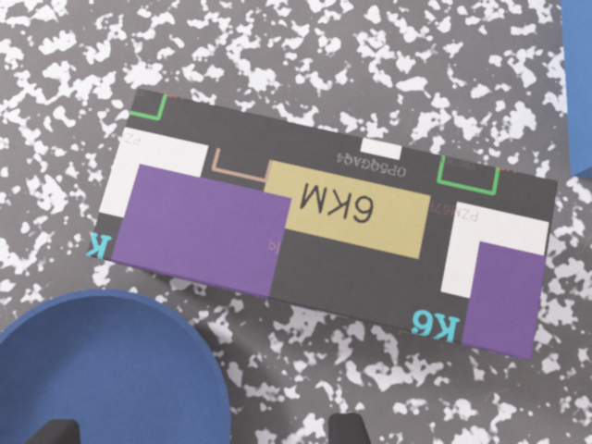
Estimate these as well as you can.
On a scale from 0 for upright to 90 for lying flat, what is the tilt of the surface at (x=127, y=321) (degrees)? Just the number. 49
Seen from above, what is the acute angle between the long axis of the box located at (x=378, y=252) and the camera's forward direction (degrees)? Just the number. 75
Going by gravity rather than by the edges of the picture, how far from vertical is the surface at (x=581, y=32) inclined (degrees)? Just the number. 0
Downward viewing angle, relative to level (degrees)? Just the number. 80
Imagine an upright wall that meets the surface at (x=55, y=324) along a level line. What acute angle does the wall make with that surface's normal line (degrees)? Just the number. 48
